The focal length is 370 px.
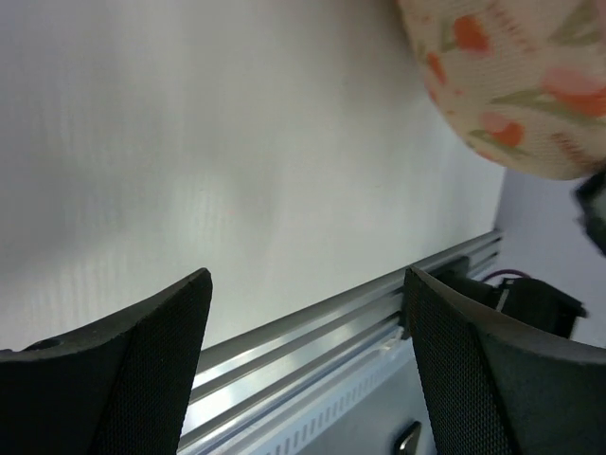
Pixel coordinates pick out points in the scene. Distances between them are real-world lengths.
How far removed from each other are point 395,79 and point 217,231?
202mm

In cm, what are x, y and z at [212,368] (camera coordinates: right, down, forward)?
(-5.9, 8.5, 22.8)

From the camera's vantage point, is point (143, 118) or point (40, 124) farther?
point (143, 118)

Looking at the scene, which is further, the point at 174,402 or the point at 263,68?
the point at 263,68

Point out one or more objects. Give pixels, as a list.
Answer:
- bag (511,85)

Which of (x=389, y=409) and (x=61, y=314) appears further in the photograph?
(x=389, y=409)

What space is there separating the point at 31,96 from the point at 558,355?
0.171 m

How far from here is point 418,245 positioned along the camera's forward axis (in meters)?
0.424

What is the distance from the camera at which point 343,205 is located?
0.293m

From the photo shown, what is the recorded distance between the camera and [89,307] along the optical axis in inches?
6.43

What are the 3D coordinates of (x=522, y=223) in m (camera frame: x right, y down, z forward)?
(0.401, -0.012, 0.690)

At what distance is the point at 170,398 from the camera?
106mm

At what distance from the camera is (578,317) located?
0.391 metres

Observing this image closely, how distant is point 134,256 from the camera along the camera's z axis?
6.84 inches

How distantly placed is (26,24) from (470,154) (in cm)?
47.5

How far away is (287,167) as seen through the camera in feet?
0.775

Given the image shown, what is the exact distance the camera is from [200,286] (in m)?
0.134

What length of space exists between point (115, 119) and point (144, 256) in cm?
6.3
